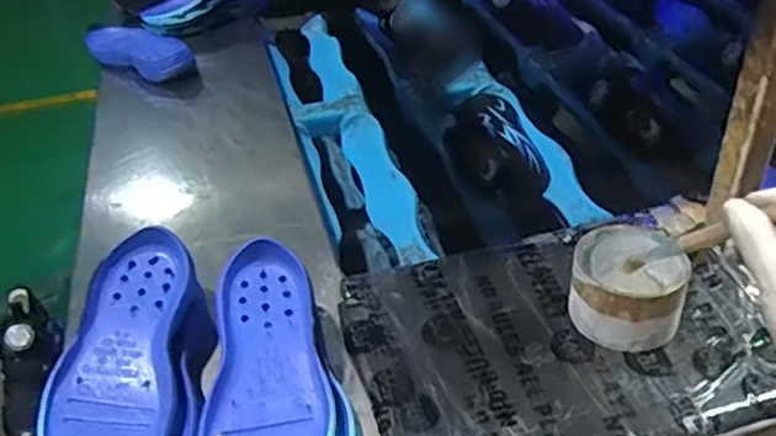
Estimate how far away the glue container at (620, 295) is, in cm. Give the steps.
Opposite edges: (629, 224), (629, 352)
True size: about 9.9 cm
Size in the image = 352 - 224 = 128 px
Focal length: about 690 px
Depth = focal length * true size / size in the image = 690 * 9.9 / 128 = 53.4 cm
